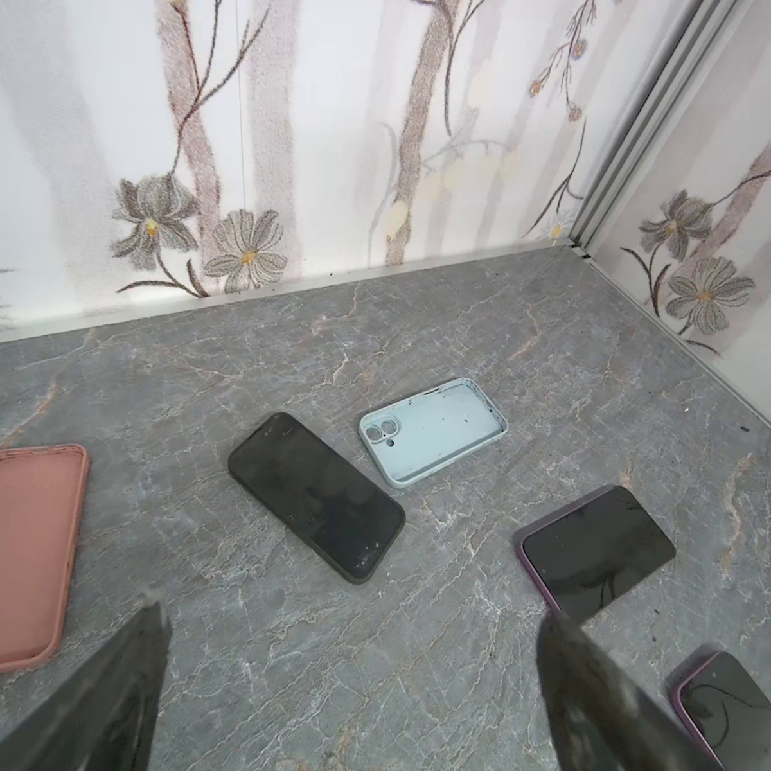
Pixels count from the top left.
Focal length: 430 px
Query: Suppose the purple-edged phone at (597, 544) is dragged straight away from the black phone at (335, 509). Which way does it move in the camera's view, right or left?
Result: right
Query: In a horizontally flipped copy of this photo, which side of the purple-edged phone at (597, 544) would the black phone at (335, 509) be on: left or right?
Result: right
